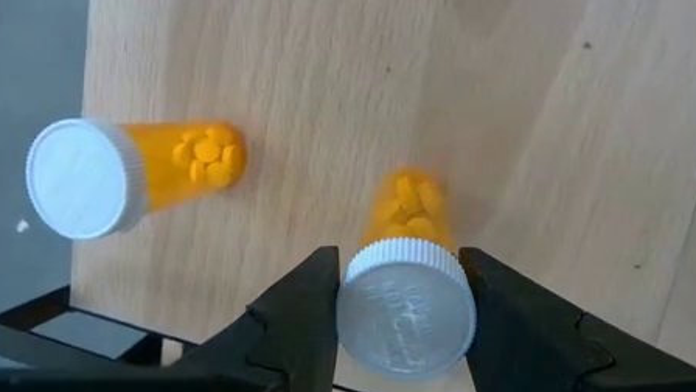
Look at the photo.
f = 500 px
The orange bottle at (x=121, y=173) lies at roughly 4.2 inches from the camera.
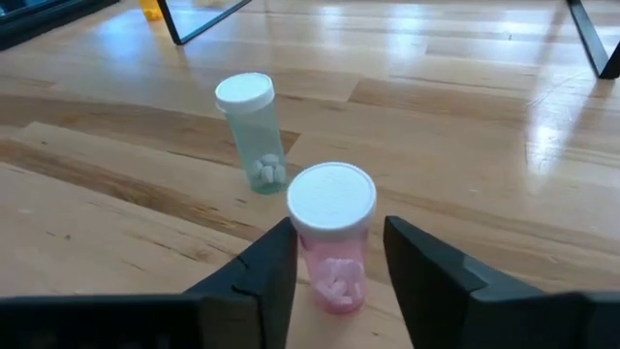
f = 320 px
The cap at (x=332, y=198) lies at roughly 3.5 inches from the camera.
